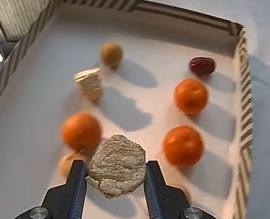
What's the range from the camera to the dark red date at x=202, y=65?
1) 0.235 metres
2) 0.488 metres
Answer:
1
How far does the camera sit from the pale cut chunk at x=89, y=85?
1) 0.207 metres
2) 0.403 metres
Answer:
1
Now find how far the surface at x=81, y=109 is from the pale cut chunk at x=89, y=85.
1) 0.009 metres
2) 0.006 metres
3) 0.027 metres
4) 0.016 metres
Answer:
3
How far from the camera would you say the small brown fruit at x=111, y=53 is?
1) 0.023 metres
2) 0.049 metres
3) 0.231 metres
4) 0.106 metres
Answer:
3
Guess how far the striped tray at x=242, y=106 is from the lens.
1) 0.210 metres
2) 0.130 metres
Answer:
1
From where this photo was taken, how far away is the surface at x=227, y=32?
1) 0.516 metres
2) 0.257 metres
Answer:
2
